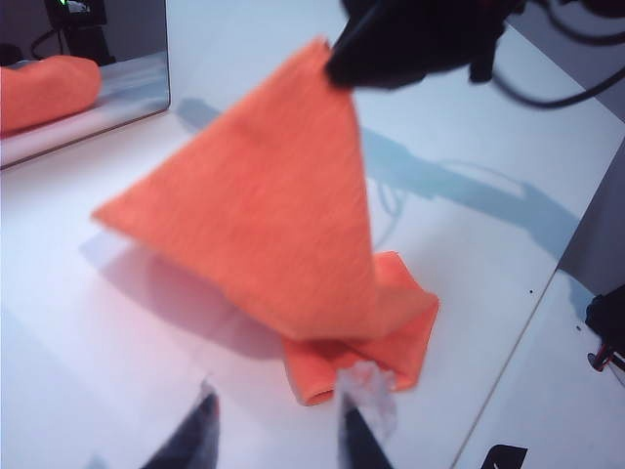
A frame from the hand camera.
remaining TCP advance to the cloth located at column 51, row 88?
That'd be 22.3 cm.
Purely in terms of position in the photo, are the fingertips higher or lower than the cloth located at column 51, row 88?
In the photo, the fingertips appear lower than the cloth located at column 51, row 88.
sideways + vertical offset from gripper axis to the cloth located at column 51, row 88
Go 16.2 cm to the left and 2.5 cm up.
